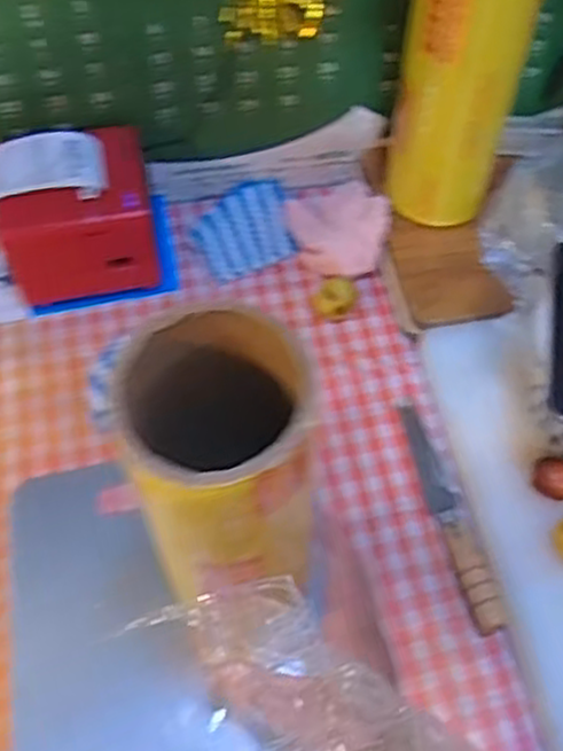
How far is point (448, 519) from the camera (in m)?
0.68
